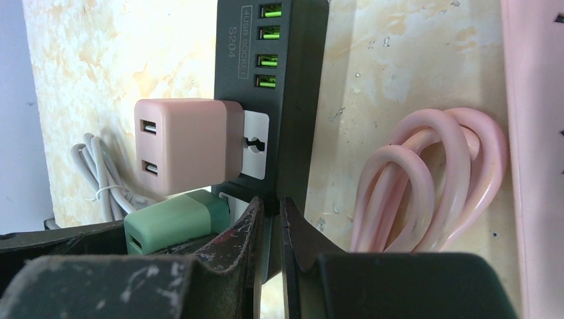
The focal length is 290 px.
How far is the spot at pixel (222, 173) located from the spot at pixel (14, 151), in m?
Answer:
Approximately 0.524 m
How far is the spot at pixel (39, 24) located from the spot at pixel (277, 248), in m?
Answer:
Approximately 0.464 m
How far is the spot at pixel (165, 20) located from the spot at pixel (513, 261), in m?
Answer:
Approximately 0.262 m
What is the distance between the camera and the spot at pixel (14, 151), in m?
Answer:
Approximately 0.466 m
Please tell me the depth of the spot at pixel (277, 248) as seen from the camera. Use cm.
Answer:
Approximately 15.6 cm
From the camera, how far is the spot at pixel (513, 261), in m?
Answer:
Approximately 0.114 m
